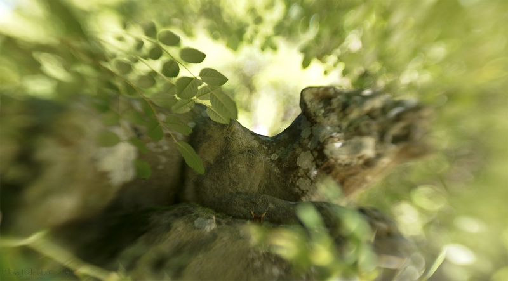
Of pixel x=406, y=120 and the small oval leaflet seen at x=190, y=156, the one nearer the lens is the small oval leaflet seen at x=190, y=156.
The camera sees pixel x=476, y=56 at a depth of 23.3 cm.
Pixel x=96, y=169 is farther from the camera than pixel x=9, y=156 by 4.0 cm.
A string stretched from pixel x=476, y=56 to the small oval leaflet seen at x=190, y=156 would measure 29.5 cm.
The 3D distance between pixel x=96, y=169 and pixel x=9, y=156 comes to 5.7 cm.
